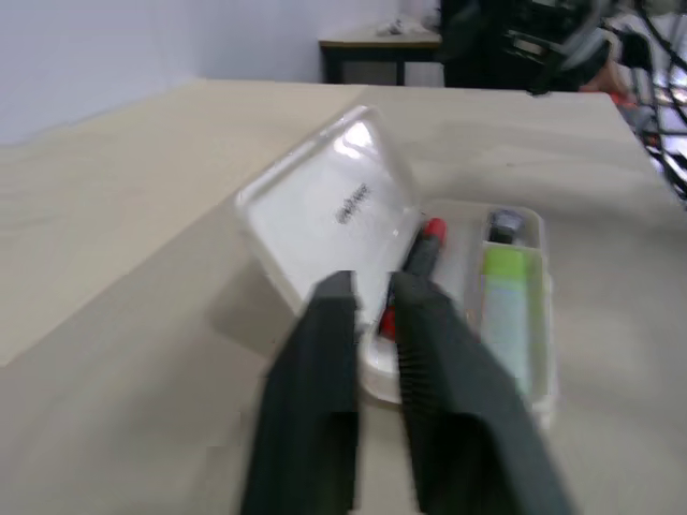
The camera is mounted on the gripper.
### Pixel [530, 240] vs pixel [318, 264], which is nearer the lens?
Pixel [318, 264]

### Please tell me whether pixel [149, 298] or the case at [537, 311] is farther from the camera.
Pixel [149, 298]

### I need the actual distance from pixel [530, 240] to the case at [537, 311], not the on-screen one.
3.3 inches

